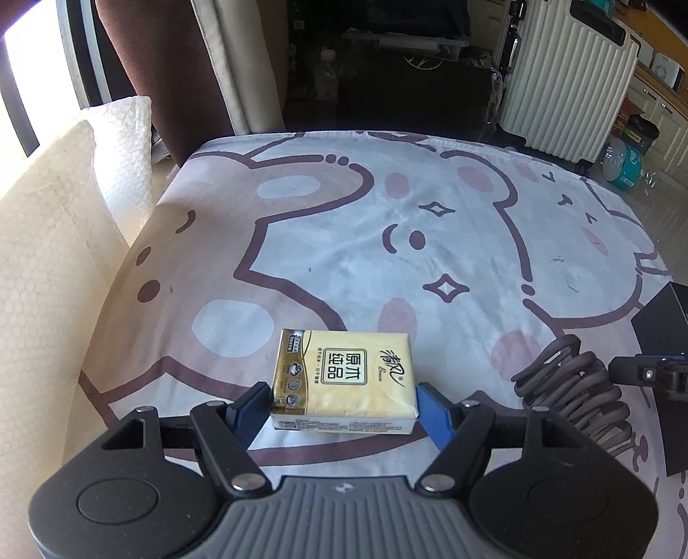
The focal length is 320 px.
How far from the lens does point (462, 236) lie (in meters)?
0.281

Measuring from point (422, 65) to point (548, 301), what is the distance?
1.876 feet

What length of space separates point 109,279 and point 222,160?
0.196 metres

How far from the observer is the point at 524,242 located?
285mm

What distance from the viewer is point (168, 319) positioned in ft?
0.744

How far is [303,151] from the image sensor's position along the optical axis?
1.134ft

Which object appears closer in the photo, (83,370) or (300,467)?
(300,467)

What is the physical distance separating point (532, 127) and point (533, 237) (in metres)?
0.605

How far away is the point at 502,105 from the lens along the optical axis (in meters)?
0.611

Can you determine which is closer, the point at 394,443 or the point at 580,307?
the point at 394,443

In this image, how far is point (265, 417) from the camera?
0.447ft

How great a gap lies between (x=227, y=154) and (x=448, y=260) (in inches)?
11.56

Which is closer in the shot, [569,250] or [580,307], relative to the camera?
[580,307]

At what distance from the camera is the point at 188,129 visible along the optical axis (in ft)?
1.107

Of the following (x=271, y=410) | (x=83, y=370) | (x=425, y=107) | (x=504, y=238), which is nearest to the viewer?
(x=271, y=410)

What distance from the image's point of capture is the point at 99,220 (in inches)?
8.55

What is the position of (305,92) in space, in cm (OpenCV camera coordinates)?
(-8.9, -52.2, 61.6)

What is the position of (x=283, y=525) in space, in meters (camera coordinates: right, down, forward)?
(-0.010, 0.037, 0.047)

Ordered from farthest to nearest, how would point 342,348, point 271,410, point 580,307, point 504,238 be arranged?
point 504,238
point 580,307
point 342,348
point 271,410

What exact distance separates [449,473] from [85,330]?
0.296m

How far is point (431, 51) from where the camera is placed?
19.44 inches

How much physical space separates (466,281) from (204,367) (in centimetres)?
21.3

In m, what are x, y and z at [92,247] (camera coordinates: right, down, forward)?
(-0.217, -0.059, 0.209)
